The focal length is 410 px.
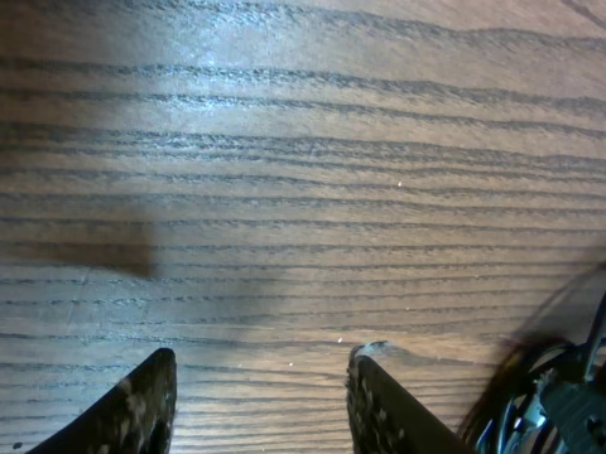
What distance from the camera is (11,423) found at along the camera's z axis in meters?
0.106

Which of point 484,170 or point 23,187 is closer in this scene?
point 23,187

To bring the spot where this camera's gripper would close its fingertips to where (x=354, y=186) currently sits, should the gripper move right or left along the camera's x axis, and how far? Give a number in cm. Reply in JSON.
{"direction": "right", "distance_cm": 2.4}

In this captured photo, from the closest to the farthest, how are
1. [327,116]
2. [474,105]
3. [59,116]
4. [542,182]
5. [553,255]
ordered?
[59,116], [327,116], [474,105], [542,182], [553,255]

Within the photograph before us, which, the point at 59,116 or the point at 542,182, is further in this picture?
the point at 542,182

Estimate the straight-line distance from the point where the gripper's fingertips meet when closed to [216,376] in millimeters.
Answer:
42

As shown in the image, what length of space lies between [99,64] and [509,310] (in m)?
0.181

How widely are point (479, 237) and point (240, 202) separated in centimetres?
9.5

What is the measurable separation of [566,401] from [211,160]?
0.181 meters

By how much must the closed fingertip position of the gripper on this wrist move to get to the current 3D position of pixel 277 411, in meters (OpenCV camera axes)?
(-0.001, 0.033, 0.053)

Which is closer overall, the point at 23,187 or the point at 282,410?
the point at 23,187

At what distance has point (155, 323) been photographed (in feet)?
0.373

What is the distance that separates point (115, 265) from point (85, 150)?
0.030 meters

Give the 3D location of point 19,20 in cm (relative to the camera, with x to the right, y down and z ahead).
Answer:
(-5.6, -4.1, 7.7)

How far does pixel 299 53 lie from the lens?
104mm

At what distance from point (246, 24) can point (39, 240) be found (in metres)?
0.071

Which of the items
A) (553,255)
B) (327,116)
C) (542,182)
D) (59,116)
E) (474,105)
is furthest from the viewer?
(553,255)

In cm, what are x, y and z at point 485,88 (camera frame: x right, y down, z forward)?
(5.7, -4.3, 13.3)

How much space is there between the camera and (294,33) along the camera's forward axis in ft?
0.332

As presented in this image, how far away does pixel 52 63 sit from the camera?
8.1cm

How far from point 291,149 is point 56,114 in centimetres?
5.7

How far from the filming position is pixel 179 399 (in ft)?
0.417

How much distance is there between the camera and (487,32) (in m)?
0.126

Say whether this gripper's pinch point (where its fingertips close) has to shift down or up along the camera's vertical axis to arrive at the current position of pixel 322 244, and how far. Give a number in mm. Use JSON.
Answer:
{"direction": "up", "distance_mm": 29}

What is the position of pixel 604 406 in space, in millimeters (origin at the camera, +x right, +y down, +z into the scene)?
(117, 71, 170)

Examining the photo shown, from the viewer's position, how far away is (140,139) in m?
0.095

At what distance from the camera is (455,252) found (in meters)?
0.156
